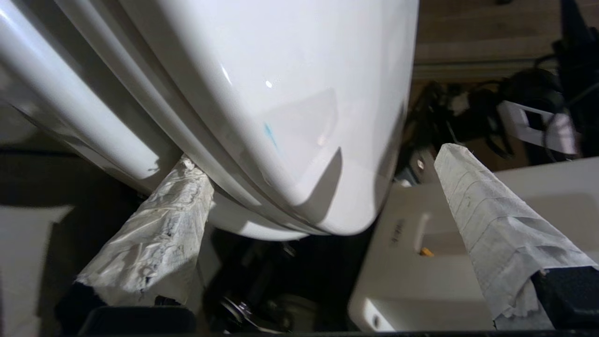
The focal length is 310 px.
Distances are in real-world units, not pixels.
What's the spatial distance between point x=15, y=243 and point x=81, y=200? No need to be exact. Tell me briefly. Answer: Approximately 4 inches.
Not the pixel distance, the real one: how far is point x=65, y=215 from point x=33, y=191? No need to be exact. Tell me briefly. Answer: Close to 2 inches.
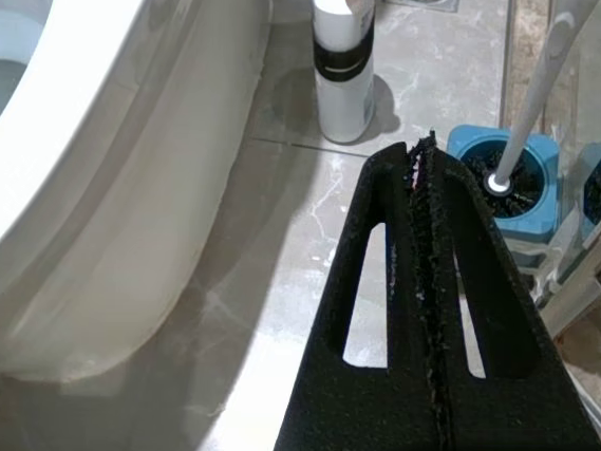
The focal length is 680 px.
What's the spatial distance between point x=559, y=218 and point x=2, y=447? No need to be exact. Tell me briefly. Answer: Approximately 23 inches.
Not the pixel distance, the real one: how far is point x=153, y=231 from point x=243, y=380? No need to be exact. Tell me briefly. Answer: Close to 7 inches.
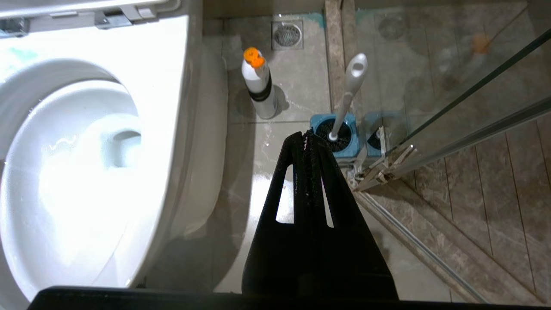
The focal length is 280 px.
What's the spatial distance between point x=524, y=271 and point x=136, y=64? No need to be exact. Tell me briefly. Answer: Approximately 35 inches.
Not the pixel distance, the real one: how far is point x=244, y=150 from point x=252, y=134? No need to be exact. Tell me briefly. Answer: Close to 2 inches.
